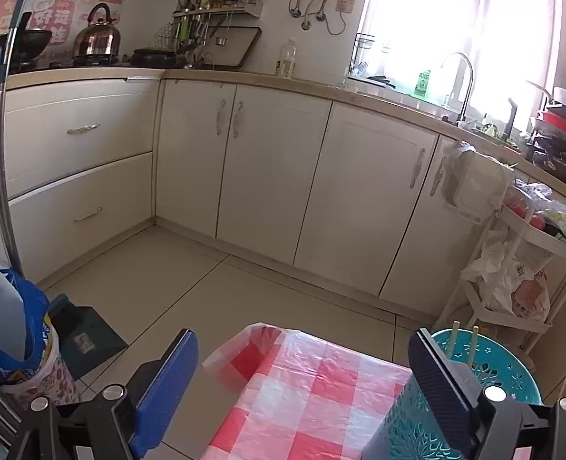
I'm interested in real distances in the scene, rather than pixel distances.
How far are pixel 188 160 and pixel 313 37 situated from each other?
917 mm

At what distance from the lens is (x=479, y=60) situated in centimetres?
112.2

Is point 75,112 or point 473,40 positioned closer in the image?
point 75,112

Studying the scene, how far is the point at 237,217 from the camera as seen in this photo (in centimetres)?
123.3

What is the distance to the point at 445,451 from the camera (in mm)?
140

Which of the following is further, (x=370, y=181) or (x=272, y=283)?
(x=272, y=283)

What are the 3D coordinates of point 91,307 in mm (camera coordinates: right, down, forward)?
(-691, 259, 858)

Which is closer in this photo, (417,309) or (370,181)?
(370,181)

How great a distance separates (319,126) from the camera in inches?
38.38

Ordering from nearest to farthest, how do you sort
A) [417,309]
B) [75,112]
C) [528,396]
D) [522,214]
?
1. [528,396]
2. [522,214]
3. [75,112]
4. [417,309]

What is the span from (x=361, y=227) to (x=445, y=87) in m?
0.94

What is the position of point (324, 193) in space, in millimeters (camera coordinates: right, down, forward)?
(151, -135, 1058)

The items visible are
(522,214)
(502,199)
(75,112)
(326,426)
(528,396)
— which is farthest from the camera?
(75,112)

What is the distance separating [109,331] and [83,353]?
13.3 cm

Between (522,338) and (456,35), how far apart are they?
1.52m

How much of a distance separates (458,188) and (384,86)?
823mm

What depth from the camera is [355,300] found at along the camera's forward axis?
3.904ft

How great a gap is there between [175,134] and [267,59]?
0.69 meters

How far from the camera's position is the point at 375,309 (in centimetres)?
116.3

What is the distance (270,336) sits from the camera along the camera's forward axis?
18.47 inches

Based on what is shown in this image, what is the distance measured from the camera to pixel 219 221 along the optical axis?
127.4cm

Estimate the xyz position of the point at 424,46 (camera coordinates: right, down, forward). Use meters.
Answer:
(0.729, -1.003, 1.205)

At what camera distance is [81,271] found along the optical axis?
39.95 inches
